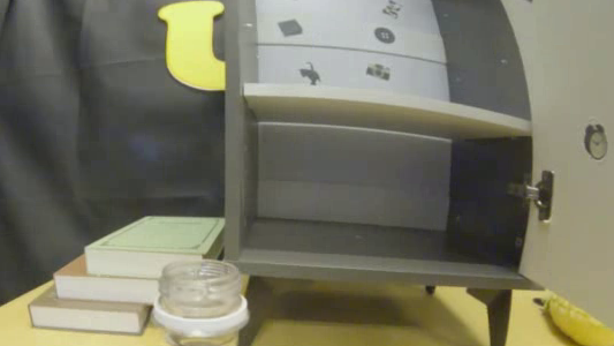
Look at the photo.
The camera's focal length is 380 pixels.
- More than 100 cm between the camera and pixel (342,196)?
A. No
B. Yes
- A
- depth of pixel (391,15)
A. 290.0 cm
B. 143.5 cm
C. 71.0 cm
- C
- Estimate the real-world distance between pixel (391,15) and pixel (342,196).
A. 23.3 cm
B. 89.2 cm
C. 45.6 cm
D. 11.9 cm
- C
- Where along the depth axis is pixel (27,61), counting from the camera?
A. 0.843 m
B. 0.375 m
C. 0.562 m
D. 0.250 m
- A
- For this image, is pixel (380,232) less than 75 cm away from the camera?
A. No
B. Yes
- B
